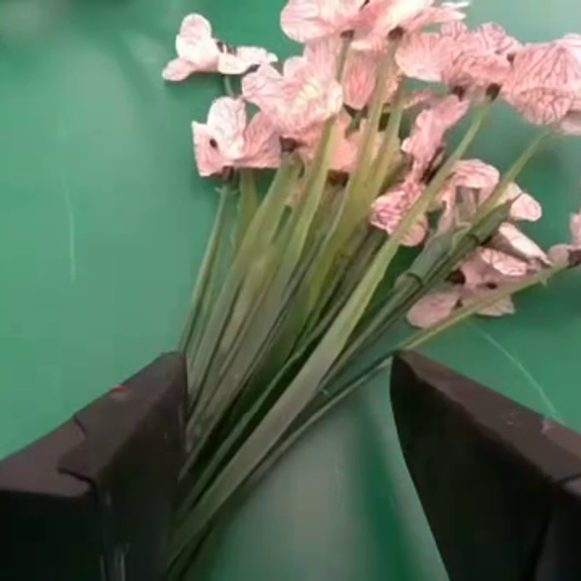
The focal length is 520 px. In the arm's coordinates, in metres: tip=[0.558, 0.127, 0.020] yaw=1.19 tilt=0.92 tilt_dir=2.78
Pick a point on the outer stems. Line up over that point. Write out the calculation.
Outer stems: pixel (202, 402)
Where the gripper would land: (289, 390)
Error right in the image ≈ -0.019 m
Error up in the image ≈ -0.002 m
Image right, in the arm's axes = (cos(yaw), sin(yaw)) = (cos(1.19), sin(1.19)) = (0.372, 0.928)
Image up, in the arm's axes = (-sin(yaw), cos(yaw)) = (-0.928, 0.372)
Move = error right · image right + error up · image up = -0.019 · (0.372, 0.928) + (-0.002) · (-0.928, 0.372) = (-0.005, -0.018) m
New position = tip + move = (0.558, 0.127) + (-0.005, -0.018) = (0.553, 0.109) m
Distance to move = √((-0.005)² + (-0.018)²) = 0.019 m
Lined up to begin with (within 0.02 m)? 0.019 < 0.02, so yes
